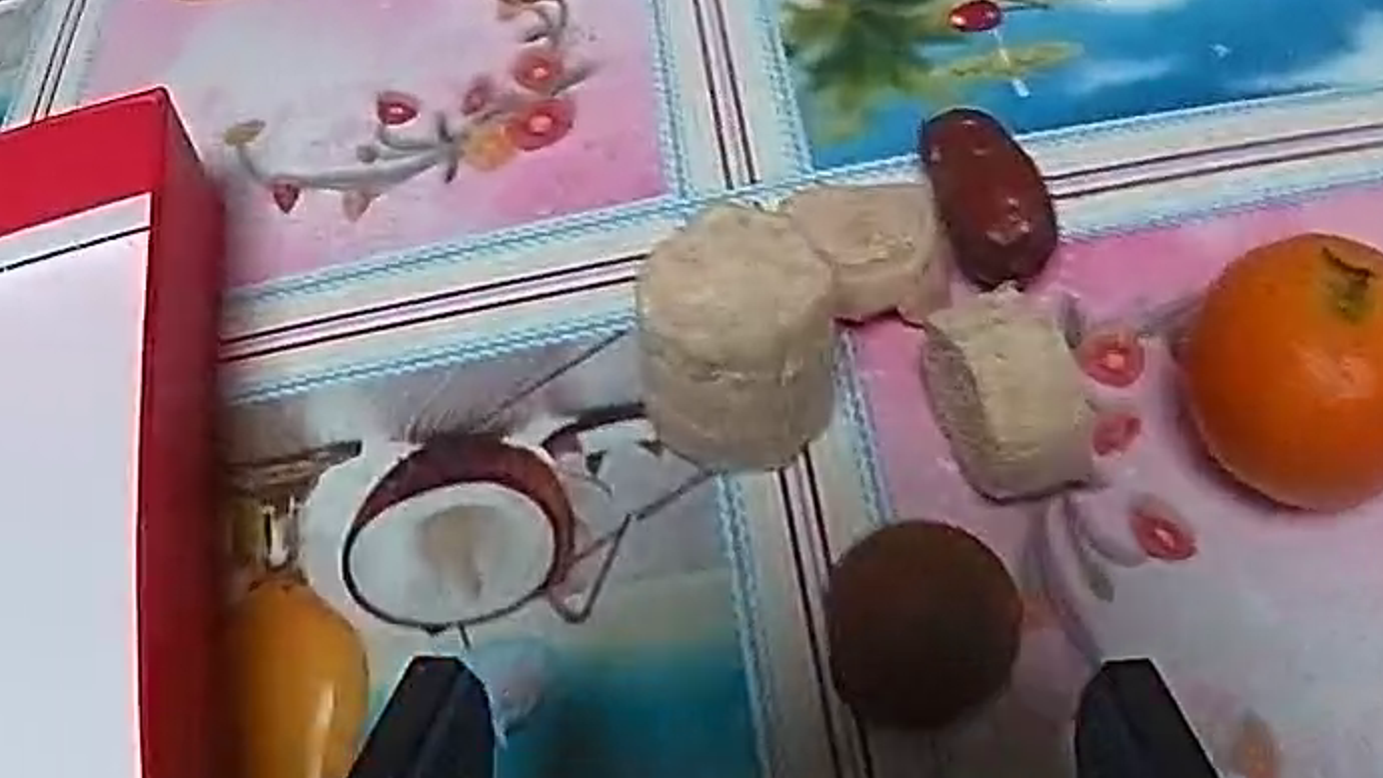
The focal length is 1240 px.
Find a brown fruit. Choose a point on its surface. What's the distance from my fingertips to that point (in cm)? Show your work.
Where the fingertips would meet: pixel (782, 683), depth ~ 13.1 cm
Brown fruit: pixel (923, 621), depth ~ 13.2 cm
Ahead = object depth - fingertip depth = 13.2 - 13.1 = 0.1 cm
Right of the fingertips ~ 1.5 cm
Down from the fingertips ~ -0.7 cm
Total distance = sqrt(ahead**2 + right**2 + down**2) = sqrt(0.1**2 + 1.5**2 + (-0.7)**2) = 1.7 cm
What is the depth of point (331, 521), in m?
0.17
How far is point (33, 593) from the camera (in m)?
0.16
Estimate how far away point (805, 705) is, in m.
0.15
